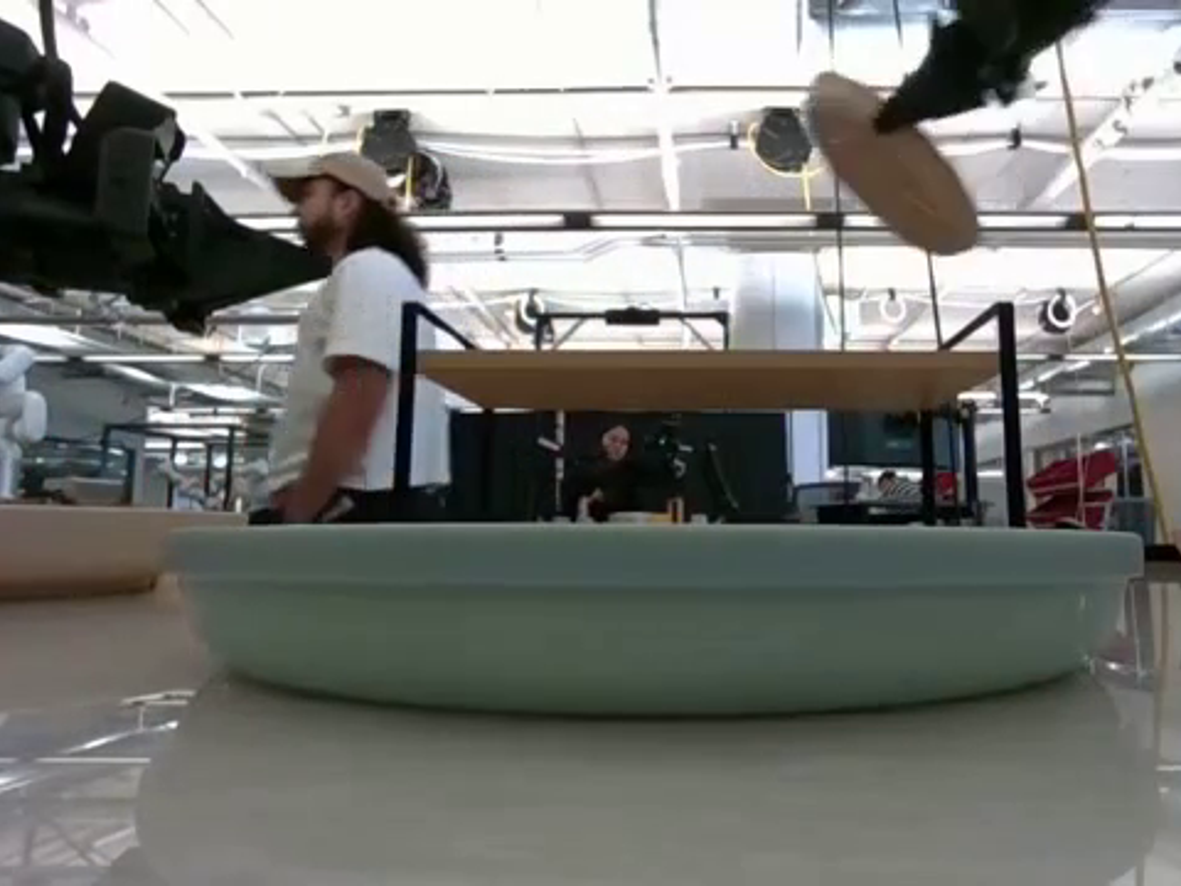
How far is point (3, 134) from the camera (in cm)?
41.8
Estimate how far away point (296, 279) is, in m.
0.47
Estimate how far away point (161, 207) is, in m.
0.42
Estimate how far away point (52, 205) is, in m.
0.41
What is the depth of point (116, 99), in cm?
42.7
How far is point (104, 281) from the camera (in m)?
0.43
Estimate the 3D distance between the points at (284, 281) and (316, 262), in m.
0.02
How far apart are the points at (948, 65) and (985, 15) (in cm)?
8.4
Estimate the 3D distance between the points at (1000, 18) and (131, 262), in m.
0.46
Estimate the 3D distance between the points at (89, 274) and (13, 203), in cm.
4.4
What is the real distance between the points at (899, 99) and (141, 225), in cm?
44.1
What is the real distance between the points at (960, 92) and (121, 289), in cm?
50.3
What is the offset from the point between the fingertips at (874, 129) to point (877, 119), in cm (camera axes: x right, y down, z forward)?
0.0, -0.4, -0.7
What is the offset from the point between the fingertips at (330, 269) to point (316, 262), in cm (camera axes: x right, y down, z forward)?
-0.4, -0.2, -0.9
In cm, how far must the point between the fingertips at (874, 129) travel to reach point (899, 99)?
2.6
